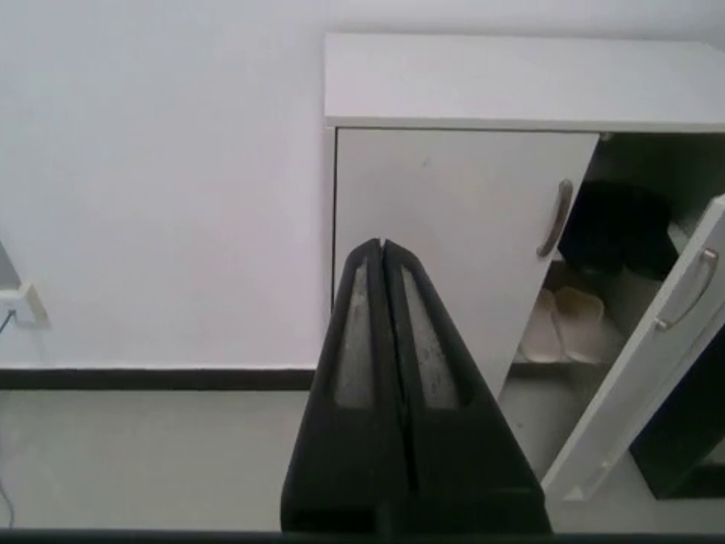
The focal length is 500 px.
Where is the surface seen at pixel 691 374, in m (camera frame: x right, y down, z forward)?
(0.471, 0.147, 0.725)

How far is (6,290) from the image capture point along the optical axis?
28.50 inches

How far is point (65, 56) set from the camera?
0.532m

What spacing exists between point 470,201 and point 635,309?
1.300ft

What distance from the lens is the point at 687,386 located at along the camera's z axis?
2.409 feet

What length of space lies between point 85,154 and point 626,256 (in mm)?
646

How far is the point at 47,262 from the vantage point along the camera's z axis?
70.9 cm

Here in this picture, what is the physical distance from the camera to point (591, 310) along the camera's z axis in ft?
2.319

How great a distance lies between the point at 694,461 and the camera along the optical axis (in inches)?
28.14

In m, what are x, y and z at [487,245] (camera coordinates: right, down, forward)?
(0.110, -0.024, 0.447)

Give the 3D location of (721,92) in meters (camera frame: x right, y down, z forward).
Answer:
(0.308, -0.154, 0.439)

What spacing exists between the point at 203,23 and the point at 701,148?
1.844 ft

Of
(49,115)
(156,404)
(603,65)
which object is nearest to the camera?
(603,65)

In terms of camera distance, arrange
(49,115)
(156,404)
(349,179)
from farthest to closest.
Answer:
(156,404), (49,115), (349,179)

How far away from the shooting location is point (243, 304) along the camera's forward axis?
0.790m

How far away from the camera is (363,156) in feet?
1.229

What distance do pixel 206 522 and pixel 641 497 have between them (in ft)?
2.350

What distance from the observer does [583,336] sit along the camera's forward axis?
0.678 meters

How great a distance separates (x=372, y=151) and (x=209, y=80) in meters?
0.293

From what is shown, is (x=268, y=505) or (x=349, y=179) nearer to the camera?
(x=349, y=179)

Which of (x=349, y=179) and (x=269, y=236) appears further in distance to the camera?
(x=269, y=236)

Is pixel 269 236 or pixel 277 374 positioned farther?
pixel 277 374

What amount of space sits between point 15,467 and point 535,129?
36.95 inches
